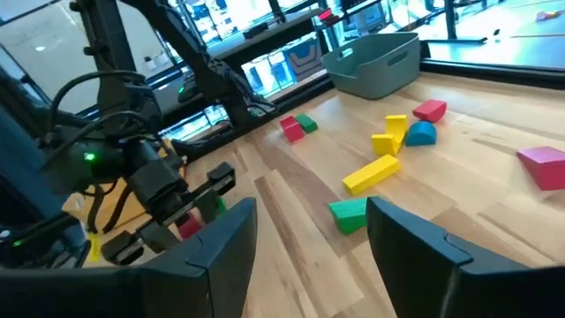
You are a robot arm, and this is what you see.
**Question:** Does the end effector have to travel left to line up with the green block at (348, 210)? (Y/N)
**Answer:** N

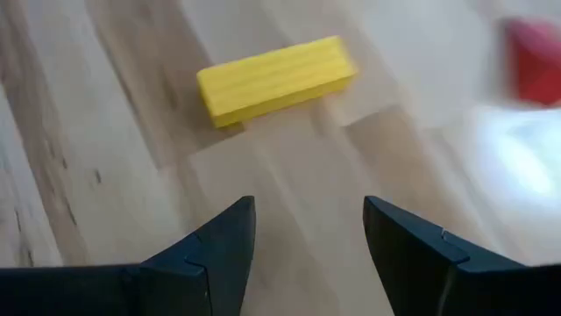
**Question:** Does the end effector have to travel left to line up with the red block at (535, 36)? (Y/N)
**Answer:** N

